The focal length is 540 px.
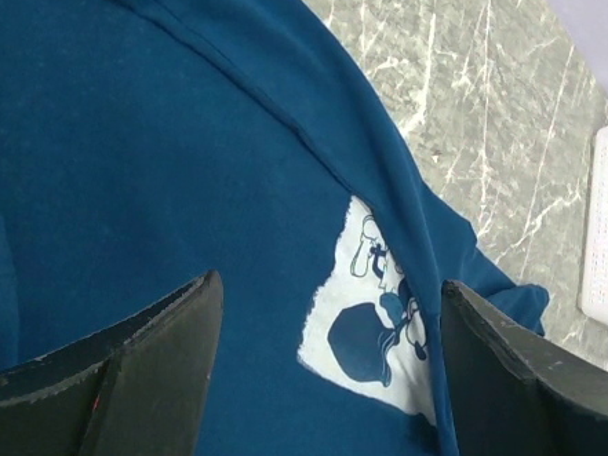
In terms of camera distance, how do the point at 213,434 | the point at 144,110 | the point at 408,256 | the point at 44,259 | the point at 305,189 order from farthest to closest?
the point at 408,256, the point at 305,189, the point at 213,434, the point at 144,110, the point at 44,259

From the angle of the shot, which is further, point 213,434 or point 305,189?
point 305,189

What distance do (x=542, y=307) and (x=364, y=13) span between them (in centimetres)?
37.5

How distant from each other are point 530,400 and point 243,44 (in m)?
0.286

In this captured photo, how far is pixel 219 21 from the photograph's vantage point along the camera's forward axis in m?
0.306

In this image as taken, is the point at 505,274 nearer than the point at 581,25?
Yes

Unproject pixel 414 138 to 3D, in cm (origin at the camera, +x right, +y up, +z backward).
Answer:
(9.3, 7.5, -44.6)

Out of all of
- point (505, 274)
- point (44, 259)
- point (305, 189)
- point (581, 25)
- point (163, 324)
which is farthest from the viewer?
point (581, 25)

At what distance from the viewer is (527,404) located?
0.075m

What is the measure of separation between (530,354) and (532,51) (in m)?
0.620

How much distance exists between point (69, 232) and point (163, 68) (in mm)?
97

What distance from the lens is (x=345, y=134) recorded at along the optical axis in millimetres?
382

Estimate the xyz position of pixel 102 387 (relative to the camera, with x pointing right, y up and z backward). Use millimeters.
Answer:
(-30, -24, -83)

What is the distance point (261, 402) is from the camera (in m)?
0.330

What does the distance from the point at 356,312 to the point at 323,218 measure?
0.248 ft

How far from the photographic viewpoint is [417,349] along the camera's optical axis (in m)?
0.443

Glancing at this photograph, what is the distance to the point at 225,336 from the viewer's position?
314 millimetres

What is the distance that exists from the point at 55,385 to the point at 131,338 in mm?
23

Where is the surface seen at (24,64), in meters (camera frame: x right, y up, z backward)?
(-0.120, 0.071, -0.241)

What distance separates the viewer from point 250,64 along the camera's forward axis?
32.2 cm

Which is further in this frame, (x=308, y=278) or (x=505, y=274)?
(x=505, y=274)

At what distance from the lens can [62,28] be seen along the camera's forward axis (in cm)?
25.2

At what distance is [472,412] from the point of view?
0.108m
